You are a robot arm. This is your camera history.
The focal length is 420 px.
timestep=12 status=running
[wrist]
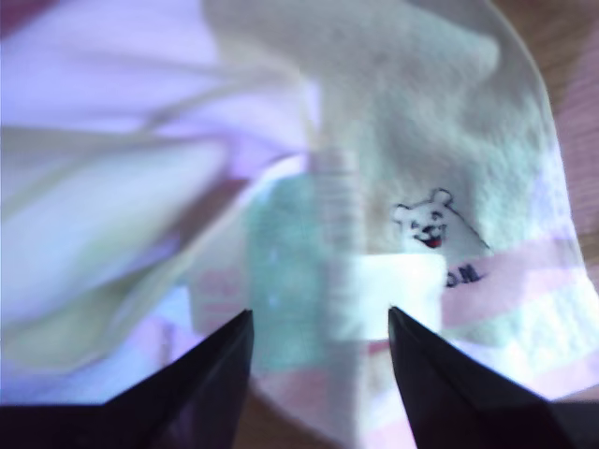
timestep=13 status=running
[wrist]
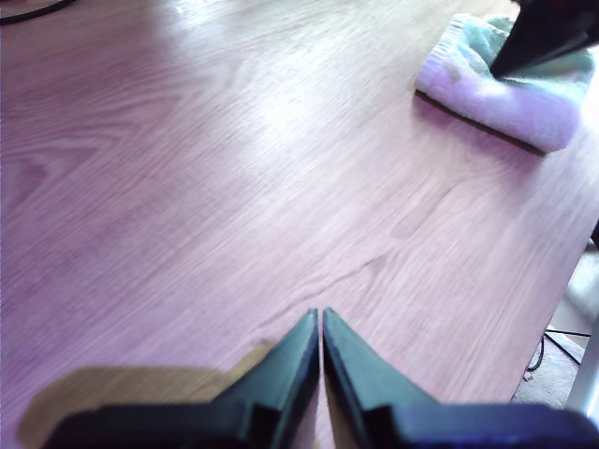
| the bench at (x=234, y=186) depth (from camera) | 26.6 cm |
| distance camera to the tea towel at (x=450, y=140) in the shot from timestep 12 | 16.5 cm |
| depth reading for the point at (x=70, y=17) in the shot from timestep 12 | 17.2 cm |
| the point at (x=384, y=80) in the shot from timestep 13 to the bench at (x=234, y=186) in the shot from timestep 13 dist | 18.1 cm |
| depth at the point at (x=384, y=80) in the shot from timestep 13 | 36.5 cm |
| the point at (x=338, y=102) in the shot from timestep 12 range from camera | 16.7 cm |
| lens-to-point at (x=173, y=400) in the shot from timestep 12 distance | 8.2 cm |
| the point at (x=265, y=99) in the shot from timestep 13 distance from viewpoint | 32.0 cm |
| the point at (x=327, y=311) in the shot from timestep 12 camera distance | 17.4 cm |
